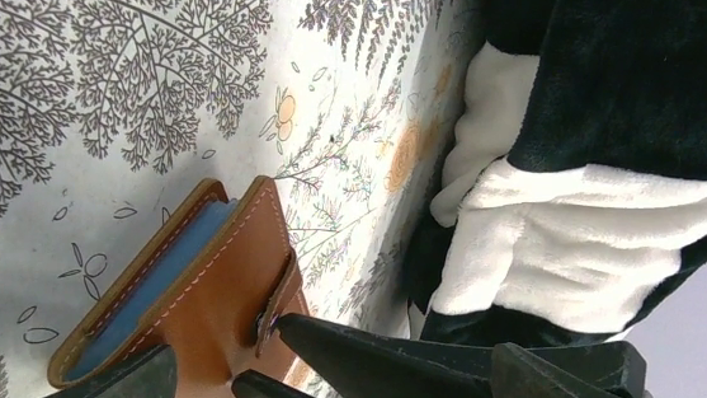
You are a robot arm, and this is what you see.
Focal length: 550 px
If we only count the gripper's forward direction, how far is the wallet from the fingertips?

1.3 centimetres

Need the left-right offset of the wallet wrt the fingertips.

left 3.5 centimetres

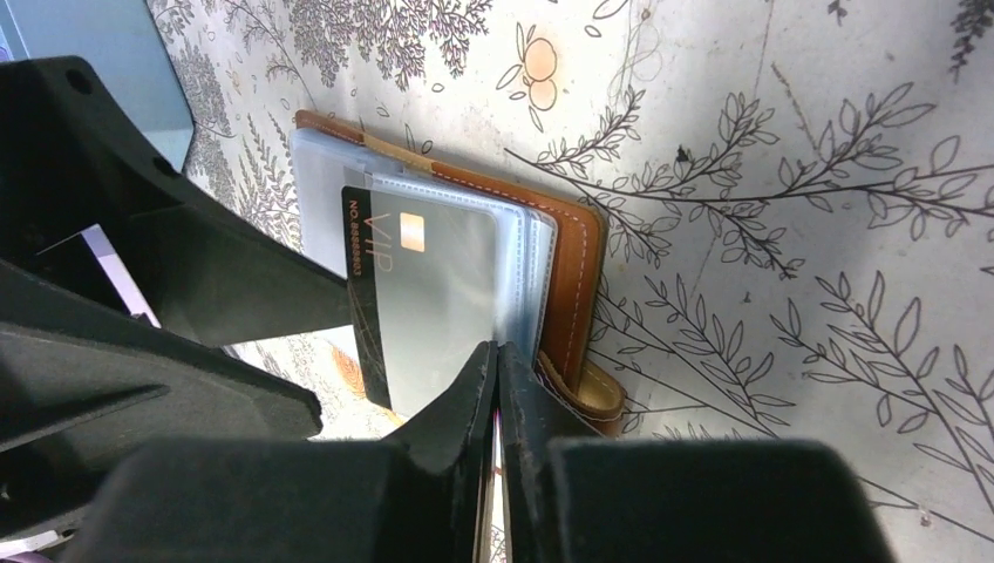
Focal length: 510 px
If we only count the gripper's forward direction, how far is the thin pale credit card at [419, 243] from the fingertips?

2.7 centimetres

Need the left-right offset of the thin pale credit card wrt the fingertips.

left 2.4 centimetres

